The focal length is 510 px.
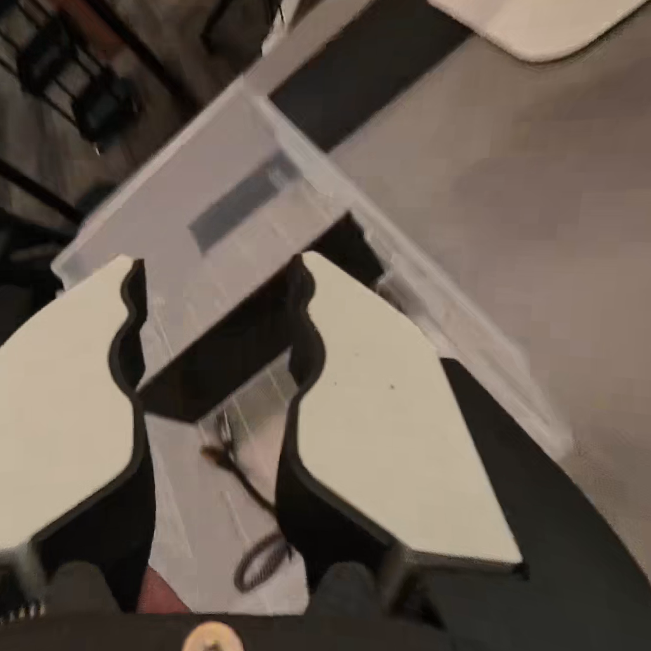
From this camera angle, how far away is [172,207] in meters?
0.405

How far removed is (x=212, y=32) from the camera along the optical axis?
199.3 cm

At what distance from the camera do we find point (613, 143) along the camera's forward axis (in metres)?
0.336

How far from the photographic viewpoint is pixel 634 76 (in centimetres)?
34.6

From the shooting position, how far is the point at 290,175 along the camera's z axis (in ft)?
1.446

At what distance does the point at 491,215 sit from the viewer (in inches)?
13.78

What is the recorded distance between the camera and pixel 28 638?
4.6 centimetres

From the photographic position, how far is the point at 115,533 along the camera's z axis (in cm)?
6.8
